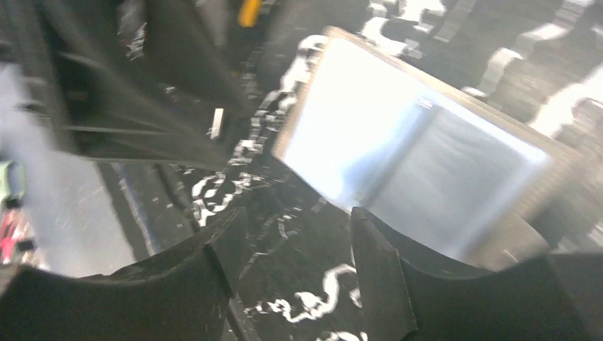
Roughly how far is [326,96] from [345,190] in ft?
0.21

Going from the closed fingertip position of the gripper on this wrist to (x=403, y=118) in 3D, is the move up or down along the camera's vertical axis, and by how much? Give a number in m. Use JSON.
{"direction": "up", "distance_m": 0.051}

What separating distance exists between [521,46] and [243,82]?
19.8 cm

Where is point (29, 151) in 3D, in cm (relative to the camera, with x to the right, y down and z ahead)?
(-55.7, -4.5, 62.3)

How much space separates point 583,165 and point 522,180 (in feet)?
0.08

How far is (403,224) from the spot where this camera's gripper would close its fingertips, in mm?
76

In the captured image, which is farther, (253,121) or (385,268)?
(253,121)

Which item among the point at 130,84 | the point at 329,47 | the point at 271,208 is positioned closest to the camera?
the point at 130,84

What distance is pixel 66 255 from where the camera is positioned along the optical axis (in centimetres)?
55.9

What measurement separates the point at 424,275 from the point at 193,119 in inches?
5.32

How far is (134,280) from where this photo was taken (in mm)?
61

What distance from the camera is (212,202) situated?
0.31m

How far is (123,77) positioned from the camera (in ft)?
0.42

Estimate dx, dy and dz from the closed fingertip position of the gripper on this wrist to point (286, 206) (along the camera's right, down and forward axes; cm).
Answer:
(-1.0, 0.8, 10.4)

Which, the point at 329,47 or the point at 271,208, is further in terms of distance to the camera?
the point at 271,208

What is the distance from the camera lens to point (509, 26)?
0.16 meters

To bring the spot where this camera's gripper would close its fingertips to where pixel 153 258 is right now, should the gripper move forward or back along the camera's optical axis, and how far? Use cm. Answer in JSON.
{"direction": "back", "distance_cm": 6.5}

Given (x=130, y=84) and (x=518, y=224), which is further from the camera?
(x=518, y=224)

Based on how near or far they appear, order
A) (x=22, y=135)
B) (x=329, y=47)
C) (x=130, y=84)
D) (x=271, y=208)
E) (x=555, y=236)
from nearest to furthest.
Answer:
(x=130, y=84) < (x=555, y=236) < (x=329, y=47) < (x=271, y=208) < (x=22, y=135)

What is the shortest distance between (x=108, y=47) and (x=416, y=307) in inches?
5.50

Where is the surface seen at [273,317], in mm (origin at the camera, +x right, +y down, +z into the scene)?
(-26, 129, 274)

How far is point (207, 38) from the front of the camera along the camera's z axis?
0.591 feet

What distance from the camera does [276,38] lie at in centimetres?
24.3

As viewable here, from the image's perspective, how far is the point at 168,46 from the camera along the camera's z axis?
7.15 inches

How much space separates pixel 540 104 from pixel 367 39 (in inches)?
4.14

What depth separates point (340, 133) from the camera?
0.20m

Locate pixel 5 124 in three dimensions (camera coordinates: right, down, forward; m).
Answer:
(-0.678, -0.112, 0.697)
